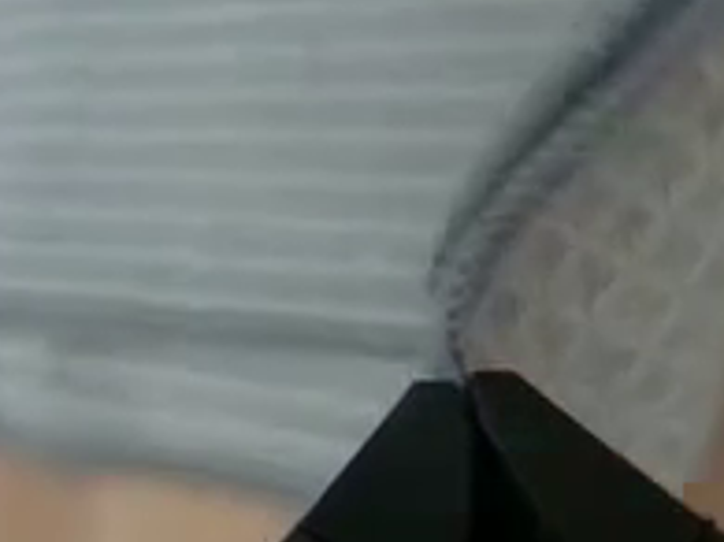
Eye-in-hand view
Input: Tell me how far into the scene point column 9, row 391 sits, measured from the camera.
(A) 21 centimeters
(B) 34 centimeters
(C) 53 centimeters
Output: (A) 21 centimeters
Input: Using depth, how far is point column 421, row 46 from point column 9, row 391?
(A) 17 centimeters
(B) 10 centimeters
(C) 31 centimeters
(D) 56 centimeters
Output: (B) 10 centimeters
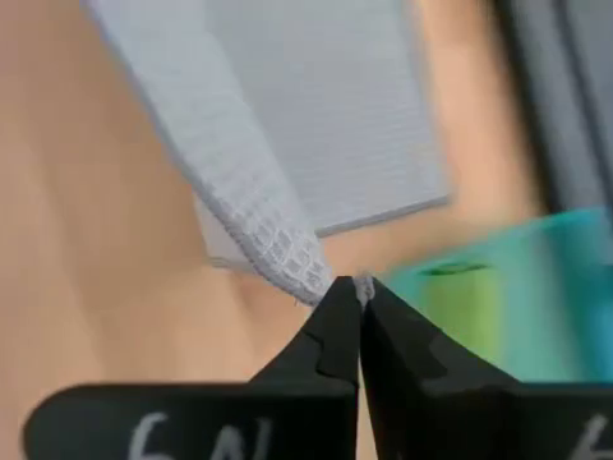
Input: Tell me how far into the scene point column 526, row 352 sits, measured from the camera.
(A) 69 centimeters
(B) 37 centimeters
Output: (B) 37 centimeters
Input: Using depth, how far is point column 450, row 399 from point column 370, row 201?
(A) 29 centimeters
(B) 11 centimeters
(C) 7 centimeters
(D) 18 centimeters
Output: (A) 29 centimeters
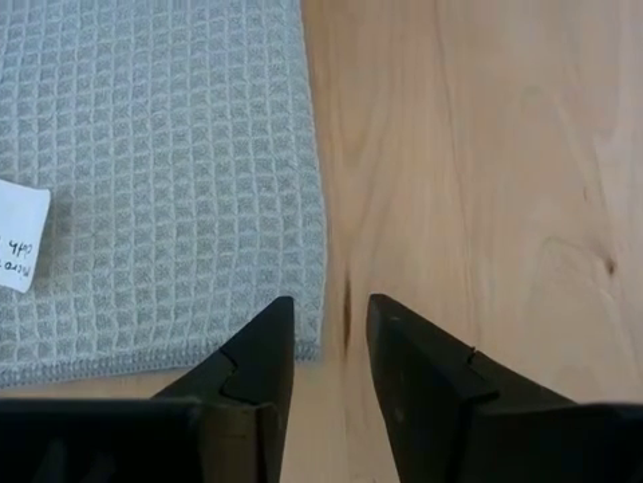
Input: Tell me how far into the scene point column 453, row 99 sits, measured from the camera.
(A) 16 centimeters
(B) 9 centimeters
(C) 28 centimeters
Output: (A) 16 centimeters
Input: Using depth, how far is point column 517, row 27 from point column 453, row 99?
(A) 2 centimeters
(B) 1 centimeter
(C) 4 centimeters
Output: (C) 4 centimeters
